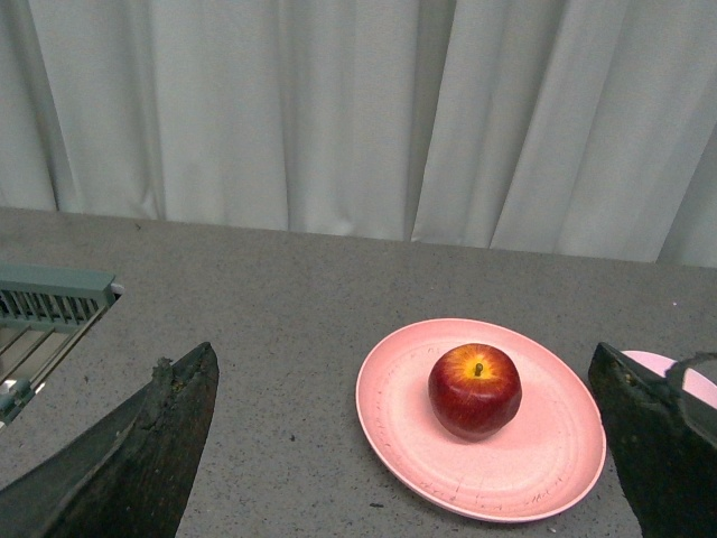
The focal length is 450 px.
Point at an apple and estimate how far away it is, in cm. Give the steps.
Location: (474, 381)
Edges: (454, 349), (496, 432)
Apparent size = √((496 - 454)² + (432 - 349)²) = 93 px
Real size ≈ 7.7 cm
Depth = focal length × real size / apparent size = 450 × 7.7 / 93 = 37.3 cm
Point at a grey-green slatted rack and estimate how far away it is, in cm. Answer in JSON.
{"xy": [50, 305], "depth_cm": 61.7}
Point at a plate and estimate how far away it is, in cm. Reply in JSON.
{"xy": [541, 464], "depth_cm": 39.1}
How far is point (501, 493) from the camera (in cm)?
36.9
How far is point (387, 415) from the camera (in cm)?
42.5
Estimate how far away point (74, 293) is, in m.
0.593
